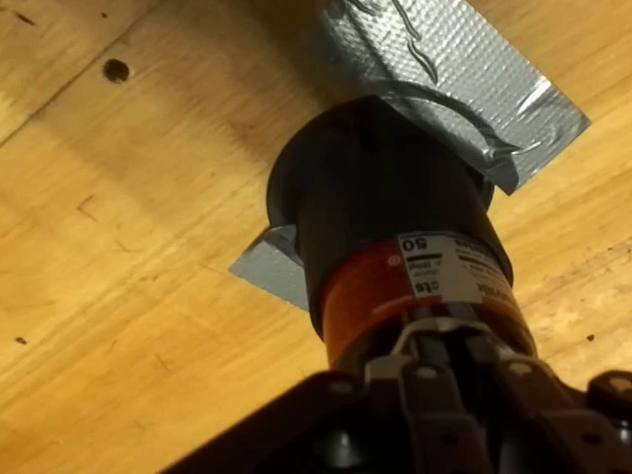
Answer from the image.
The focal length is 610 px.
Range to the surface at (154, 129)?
Approx. 0.254 m
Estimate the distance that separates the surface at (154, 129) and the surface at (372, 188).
Approx. 0.095 m
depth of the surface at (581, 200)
Approx. 0.301 m
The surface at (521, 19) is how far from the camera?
Approx. 0.237 m
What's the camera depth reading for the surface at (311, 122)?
Approx. 0.258 m
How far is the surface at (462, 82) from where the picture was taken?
Approx. 0.252 m
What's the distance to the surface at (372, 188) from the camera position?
Approx. 0.227 m
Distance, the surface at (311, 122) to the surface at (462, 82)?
Approx. 0.065 m
